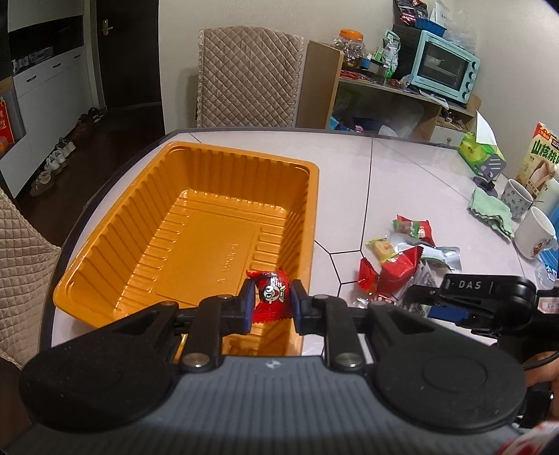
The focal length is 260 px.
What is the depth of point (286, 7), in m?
0.933
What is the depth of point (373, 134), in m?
0.619
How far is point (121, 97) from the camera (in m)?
2.379
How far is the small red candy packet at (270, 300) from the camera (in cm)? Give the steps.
Real size ≈ 2.9 cm
Edge pixels: (267, 271), (273, 321)
Size in pixels = √((273 - 267)² + (321 - 271)²) = 50 px
Depth = focal length × real size / size in pixels = 260 × 2.9 / 50 = 15.1 cm
